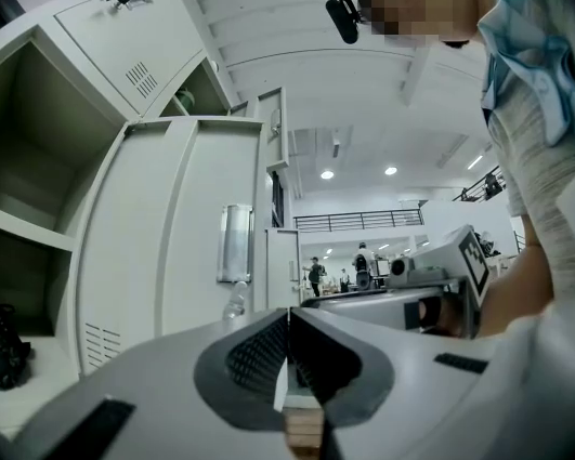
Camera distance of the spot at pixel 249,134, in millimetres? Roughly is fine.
Approximately 222 millimeters.
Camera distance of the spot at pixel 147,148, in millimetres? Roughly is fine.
Approximately 180 millimeters.
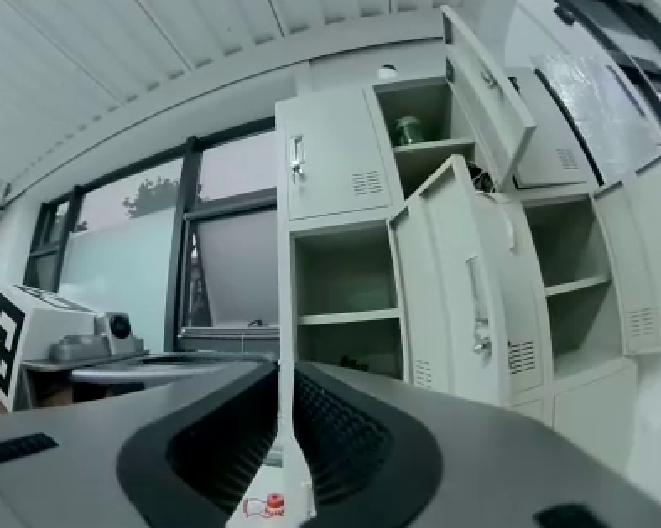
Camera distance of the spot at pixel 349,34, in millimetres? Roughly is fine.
Approximately 1202 millimeters.
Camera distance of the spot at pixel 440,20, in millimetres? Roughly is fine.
Approximately 1129 millimeters.
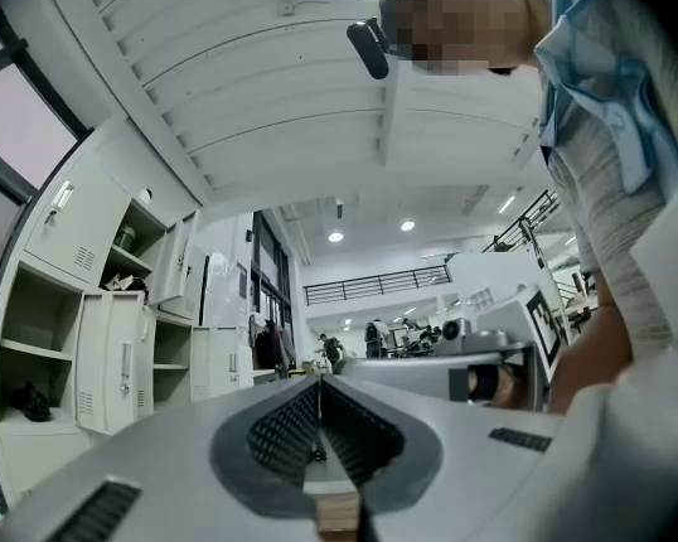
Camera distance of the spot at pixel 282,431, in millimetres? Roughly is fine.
Approximately 65 millimeters.
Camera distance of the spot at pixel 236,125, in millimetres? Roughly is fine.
Approximately 1190 millimeters.
